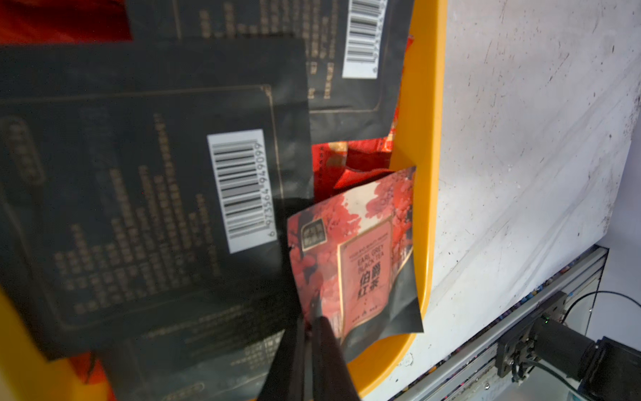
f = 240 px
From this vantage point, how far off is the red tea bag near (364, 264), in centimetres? Approx. 10.9 centimetres.
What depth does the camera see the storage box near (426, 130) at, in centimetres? Approx. 11.9 centimetres.
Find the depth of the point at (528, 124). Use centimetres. Approx. 28.1 centimetres.
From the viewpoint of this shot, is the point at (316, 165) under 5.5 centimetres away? No.
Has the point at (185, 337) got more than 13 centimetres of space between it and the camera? No.
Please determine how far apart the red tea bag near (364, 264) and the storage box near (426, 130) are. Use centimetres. Approx. 6.8 centimetres.
